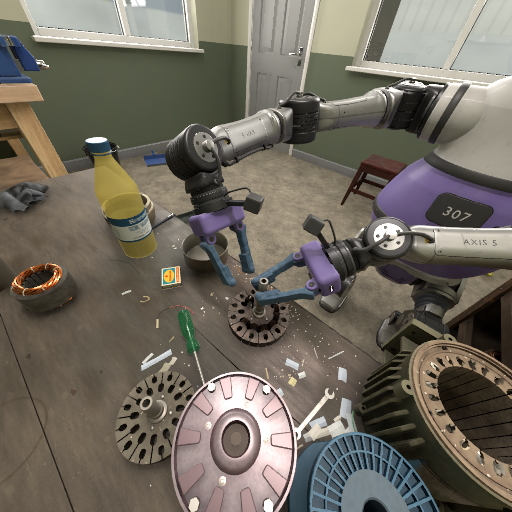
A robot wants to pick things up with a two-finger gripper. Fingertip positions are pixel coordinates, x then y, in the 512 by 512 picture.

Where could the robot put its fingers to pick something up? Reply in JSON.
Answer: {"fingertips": [[173, 294], [174, 264]]}

